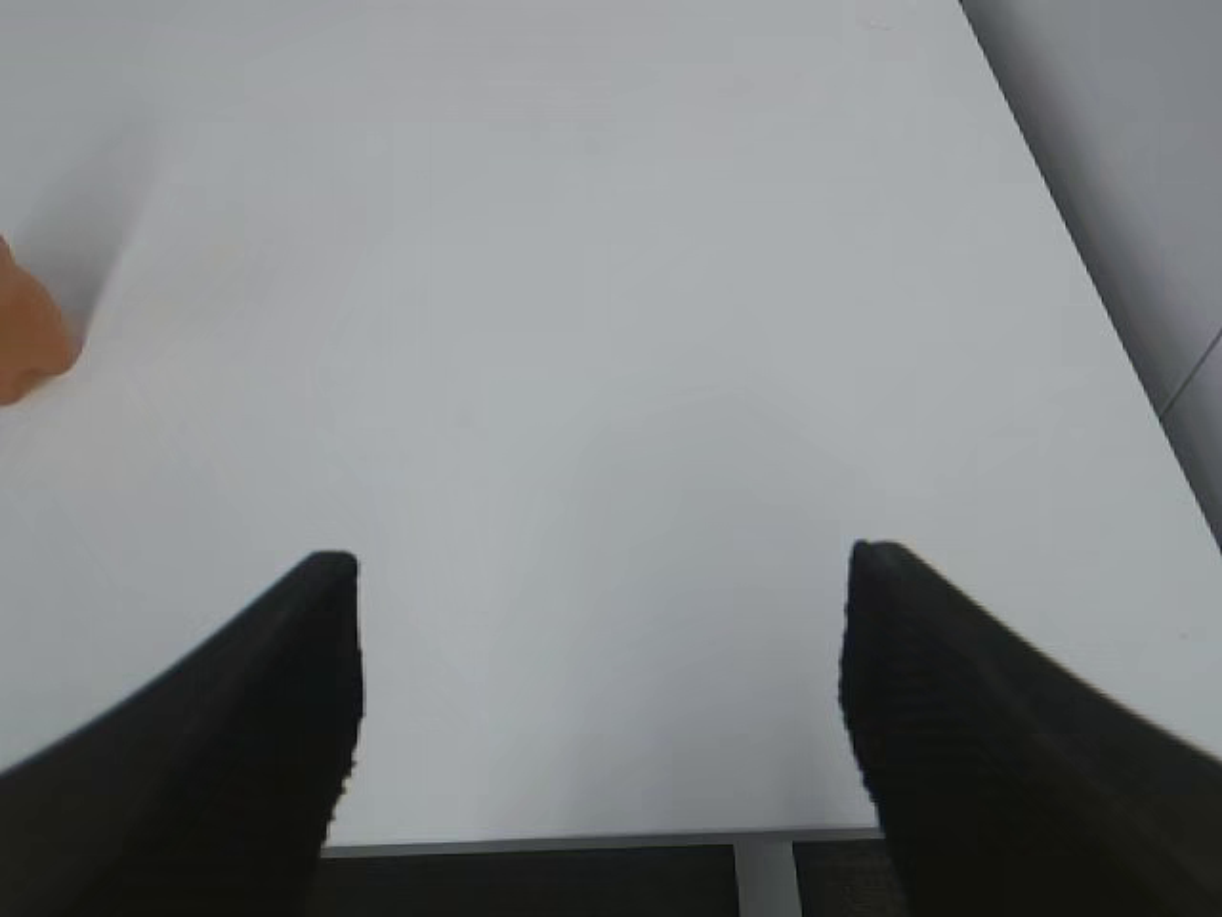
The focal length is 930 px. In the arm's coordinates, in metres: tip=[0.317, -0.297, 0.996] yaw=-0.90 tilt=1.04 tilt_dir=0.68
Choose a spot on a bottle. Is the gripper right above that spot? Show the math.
Bottle: pixel (29, 335)
Where the gripper would land: (614, 913)
Error right in the picture ≈ -0.256 m
Error up in the picture ≈ 0.234 m
Picture right, in the arm's axes = (cos(yaw), sin(yaw)) = (cos(-0.90), sin(-0.90)) = (0.622, -0.783)
Picture up, in the arm's axes = (-sin(yaw), cos(yaw)) = (0.783, 0.622)
Move = error right × picture right + error up × picture up = -0.256 × (0.622, -0.783) + 0.234 × (0.783, 0.622) = (0.024, 0.346) m
Goal = tip + move = (0.317, -0.297) + (0.024, 0.346) = (0.341, 0.049) m
Distance to move = √(0.024² + 0.346²) = 0.347 m
Lined up (within 0.02 m)? 0.347 ≥ 0.02, so no
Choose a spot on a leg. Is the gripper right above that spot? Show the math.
Leg: pixel (764, 870)
Where the gripper would land: (614, 913)
Error right in the picture ≈ 0.058 m
Error up in the picture ≈ 0.020 m
Picture right, in the arm's axes = (cos(yaw), sin(yaw)) = (cos(-0.90), sin(-0.90)) = (0.622, -0.783)
Picture up, in the arm's axes = (-sin(yaw), cos(yaw)) = (0.783, 0.622)
Move = error right × picture right + error up × picture up = 0.058 × (0.622, -0.783) + 0.020 × (0.783, 0.622) = (0.052, -0.033) m
Goal = tip + move = (0.317, -0.297) + (0.052, -0.033) = (0.369, -0.330) m
Distance to move = √(0.052² + (-0.033)²) = 0.062 m
Lined up (within 0.02 m)? 0.062 ≥ 0.02, so no
